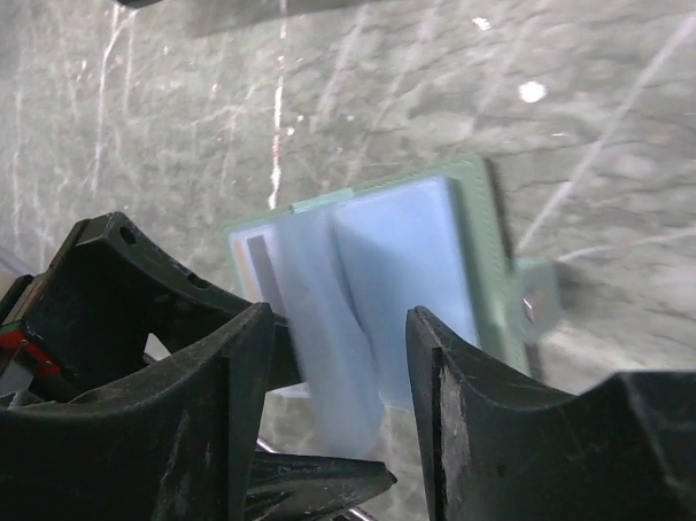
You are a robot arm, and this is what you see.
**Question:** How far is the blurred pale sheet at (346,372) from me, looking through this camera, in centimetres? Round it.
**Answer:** 20 centimetres.

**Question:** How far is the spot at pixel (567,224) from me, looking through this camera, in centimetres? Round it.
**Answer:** 15 centimetres.

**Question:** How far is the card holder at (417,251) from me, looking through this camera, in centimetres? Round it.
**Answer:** 18 centimetres.

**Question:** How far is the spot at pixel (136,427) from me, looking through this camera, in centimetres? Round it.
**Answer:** 7 centimetres.

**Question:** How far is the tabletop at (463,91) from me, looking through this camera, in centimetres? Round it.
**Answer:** 16 centimetres.

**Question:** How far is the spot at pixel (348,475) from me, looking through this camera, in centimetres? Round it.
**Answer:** 15 centimetres.

